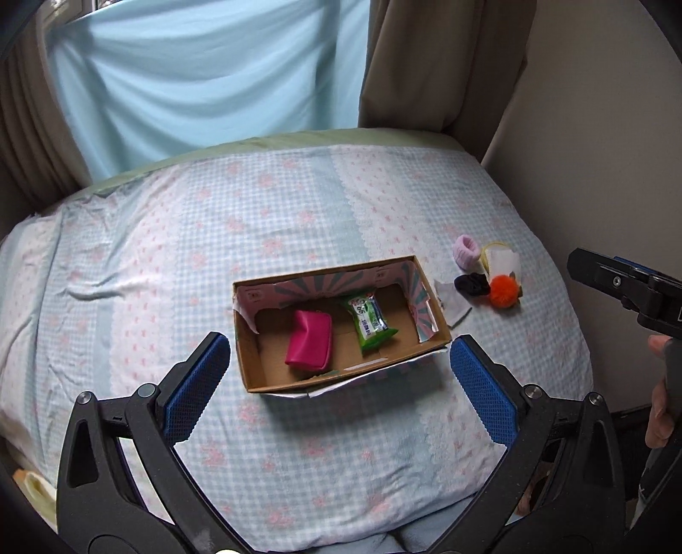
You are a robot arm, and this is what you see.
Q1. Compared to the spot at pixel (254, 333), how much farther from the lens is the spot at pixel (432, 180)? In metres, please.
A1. about 0.287 m

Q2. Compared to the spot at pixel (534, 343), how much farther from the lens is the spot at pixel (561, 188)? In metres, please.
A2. about 0.163 m

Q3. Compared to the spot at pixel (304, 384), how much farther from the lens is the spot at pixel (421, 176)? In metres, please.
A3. about 0.397 m

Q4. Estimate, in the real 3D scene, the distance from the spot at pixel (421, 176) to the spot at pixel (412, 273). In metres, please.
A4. about 0.386 m

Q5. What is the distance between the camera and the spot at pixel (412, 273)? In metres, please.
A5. about 0.465 m

